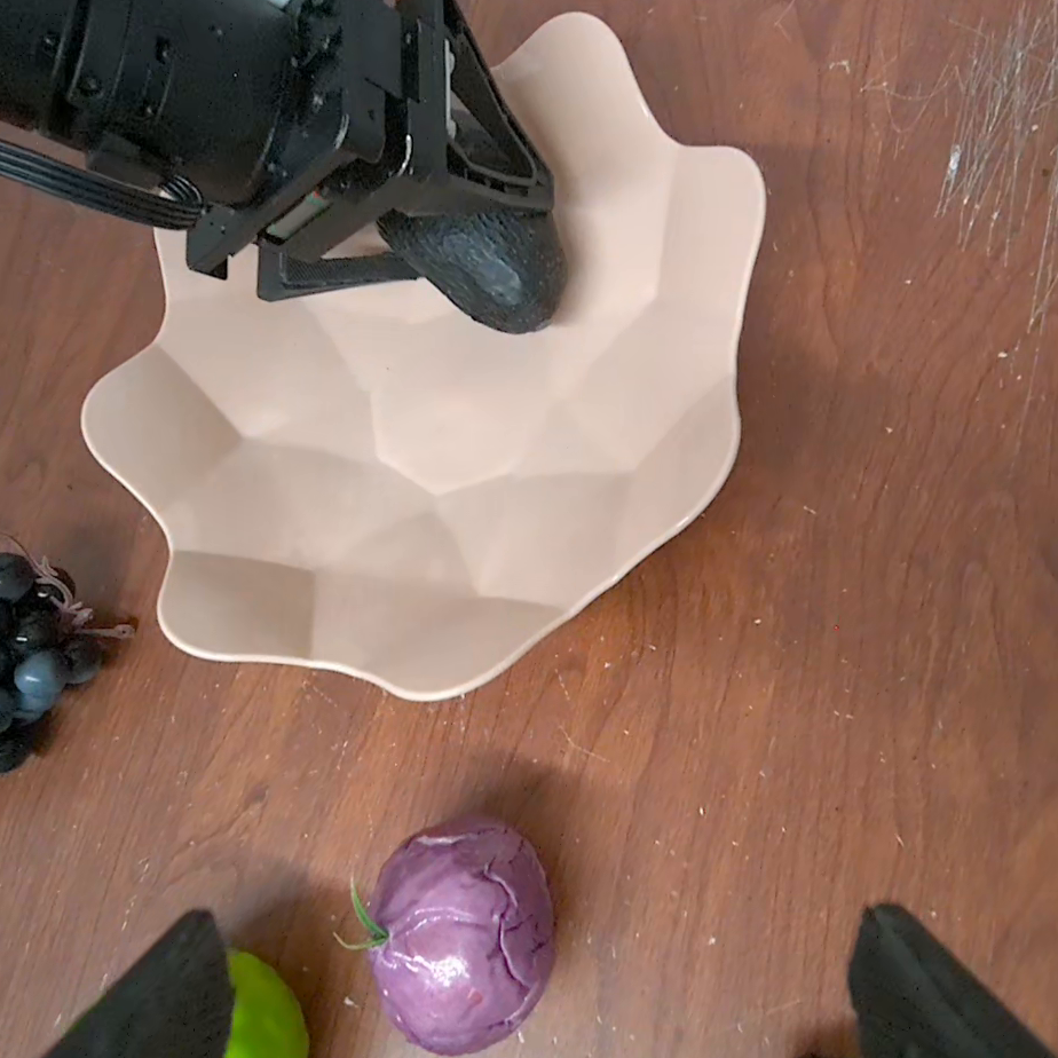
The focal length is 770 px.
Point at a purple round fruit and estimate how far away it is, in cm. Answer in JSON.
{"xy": [460, 936], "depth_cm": 21.9}
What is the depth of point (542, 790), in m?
0.276
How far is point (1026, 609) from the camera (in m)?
0.255
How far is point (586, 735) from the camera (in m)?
0.277
